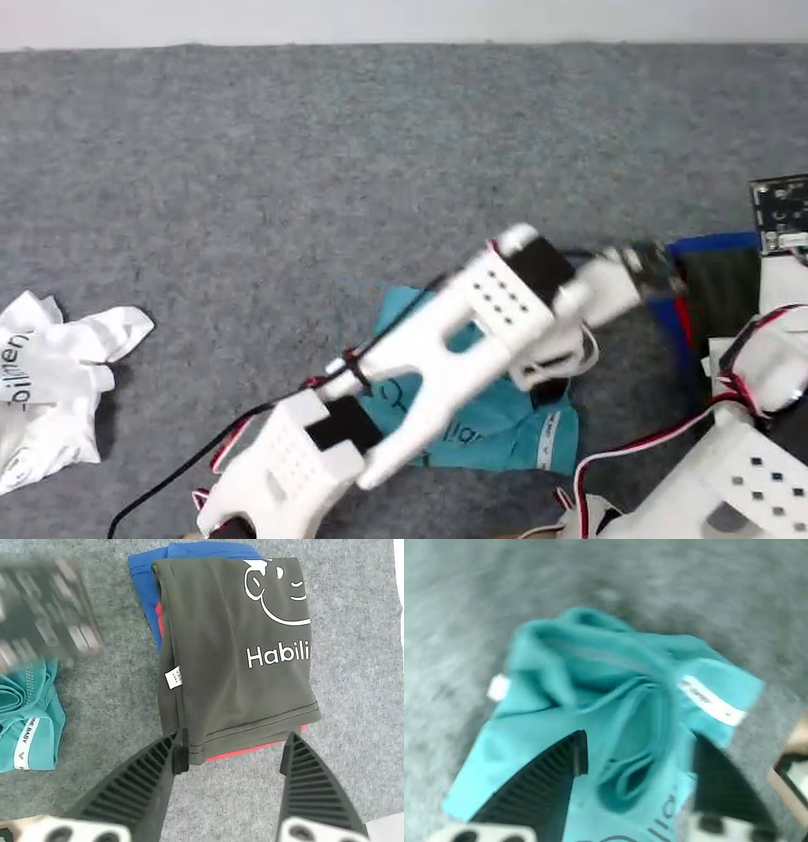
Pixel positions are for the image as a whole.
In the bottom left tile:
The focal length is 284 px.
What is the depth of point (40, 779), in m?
0.255
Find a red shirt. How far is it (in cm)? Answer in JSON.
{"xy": [236, 753], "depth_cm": 29.9}
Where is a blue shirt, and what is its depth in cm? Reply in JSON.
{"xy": [143, 566], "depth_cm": 28.3}
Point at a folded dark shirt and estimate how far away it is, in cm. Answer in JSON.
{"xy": [240, 639], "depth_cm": 26.3}
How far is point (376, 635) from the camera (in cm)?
40.3
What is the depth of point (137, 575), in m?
0.283
